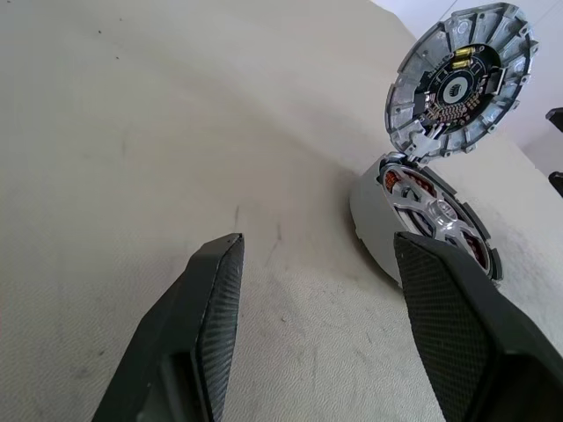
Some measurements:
depth from camera for pixel (19,281)
Reply in plain English. -> The depth is 9.0 cm.
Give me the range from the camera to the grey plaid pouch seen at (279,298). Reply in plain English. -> No grey plaid pouch in view, so I can't say.
What distance is the motor housing seen at (422,221) from the camera at? Reply in plain English. -> Depth: 17.9 cm.
